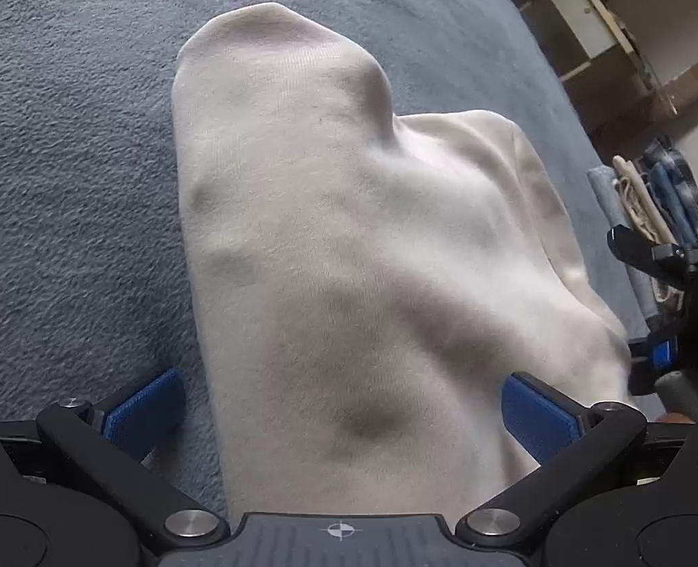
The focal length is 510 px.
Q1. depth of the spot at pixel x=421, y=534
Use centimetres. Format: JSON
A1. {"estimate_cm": 6.4}

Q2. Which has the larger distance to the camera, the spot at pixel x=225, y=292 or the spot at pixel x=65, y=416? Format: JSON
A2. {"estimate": "spot at pixel x=225, y=292"}

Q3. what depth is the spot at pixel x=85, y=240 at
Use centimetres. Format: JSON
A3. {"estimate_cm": 12.8}

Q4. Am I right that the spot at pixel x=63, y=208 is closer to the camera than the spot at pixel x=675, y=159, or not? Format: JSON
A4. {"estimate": true}

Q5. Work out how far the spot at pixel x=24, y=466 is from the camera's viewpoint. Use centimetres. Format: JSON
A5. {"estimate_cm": 8.1}

